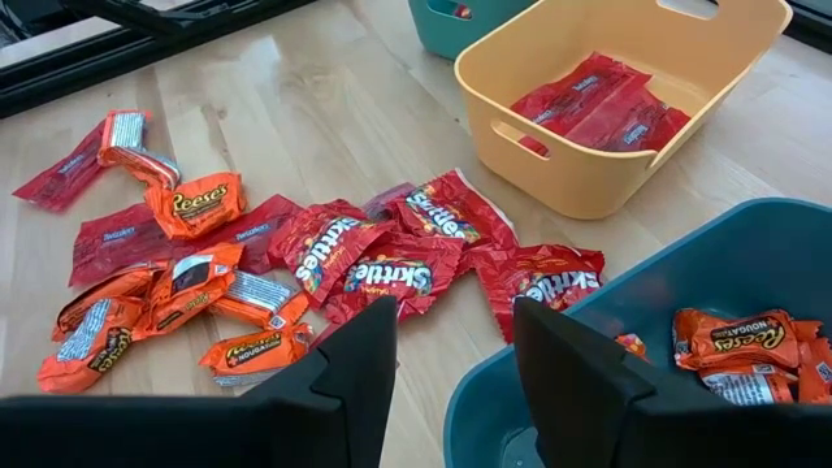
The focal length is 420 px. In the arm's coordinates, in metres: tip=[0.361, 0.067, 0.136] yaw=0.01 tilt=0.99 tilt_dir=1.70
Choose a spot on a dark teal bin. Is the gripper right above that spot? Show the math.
Dark teal bin: pixel (746, 267)
Where the gripper would land: (478, 385)
Offset right in the picture ≈ 0.141 m
Offset up in the picture ≈ 0.065 m
Picture right, in the arm's axes = (cos(yaw), sin(yaw)) = (cos(0.01), sin(0.01)) = (1.000, 0.010)
Picture up, in the arm's axes = (-sin(yaw), cos(yaw)) = (-0.010, 1.000)
Move = offset right × picture right + offset up × picture up = 0.141 × (1.000, 0.010) + 0.065 × (-0.010, 1.000) = (0.140, 0.066) m
Goal = tip + move = (0.361, 0.067) + (0.140, 0.066) = (0.501, 0.133) m
Distance to move = √(0.140² + 0.066²) = 0.155 m
Lined up (within 0.02 m)? 0.155 ≥ 0.02, so no
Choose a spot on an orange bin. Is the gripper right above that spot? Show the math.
Orange bin: pixel (697, 52)
Where the gripper would land: (478, 385)
Offset right in the picture ≈ 0.191 m
Offset up in the picture ≈ 0.262 m
Picture right, in the arm's axes = (cos(yaw), sin(yaw)) = (cos(0.01), sin(0.01)) = (1.000, 0.010)
Picture up, in the arm's axes = (-sin(yaw), cos(yaw)) = (-0.010, 1.000)
Move = offset right × picture right + offset up × picture up = 0.191 × (1.000, 0.010) + 0.262 × (-0.010, 1.000) = (0.188, 0.264) m
Goal = tip + move = (0.361, 0.067) + (0.188, 0.264) = (0.549, 0.331) m
Distance to move = √(0.188² + 0.264²) = 0.324 m
Lined up (within 0.02 m)? 0.324 ≥ 0.02, so no
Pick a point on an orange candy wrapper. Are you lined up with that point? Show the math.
Orange candy wrapper: pixel (94, 346)
Where the gripper would land: (478, 385)
Offset right in the picture ≈ -0.240 m
Offset up in the picture ≈ 0.048 m
Picture right, in the arm's axes = (cos(yaw), sin(yaw)) = (cos(0.01), sin(0.01)) = (1.000, 0.010)
Picture up, in the arm's axes = (-sin(yaw), cos(yaw)) = (-0.010, 1.000)
Move = offset right × picture right + offset up × picture up = -0.240 × (1.000, 0.010) + 0.048 × (-0.010, 1.000) = (-0.240, 0.046) m
Goal = tip + move = (0.361, 0.067) + (-0.240, 0.046) = (0.121, 0.113) m
Distance to move = √((-0.240)² + 0.046²) = 0.244 m
Lined up (within 0.02 m)? 0.244 ≥ 0.02, so no
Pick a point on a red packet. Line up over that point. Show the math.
Red packet: pixel (61, 182)
Where the gripper would land: (478, 385)
Offset right in the picture ≈ -0.364 m
Offset up in the picture ≈ 0.214 m
Picture right, in the arm's axes = (cos(yaw), sin(yaw)) = (cos(0.01), sin(0.01)) = (1.000, 0.010)
Picture up, in the arm's axes = (-sin(yaw), cos(yaw)) = (-0.010, 1.000)
Move = offset right × picture right + offset up × picture up = -0.364 × (1.000, 0.010) + 0.214 × (-0.010, 1.000) = (-0.366, 0.210) m
Goal = tip + move = (0.361, 0.067) + (-0.366, 0.210) = (-0.005, 0.277) m
Distance to move = √((-0.366)² + 0.210²) = 0.422 m
Lined up before the move (within 0.02 m)? 0.422 ≥ 0.02, so no
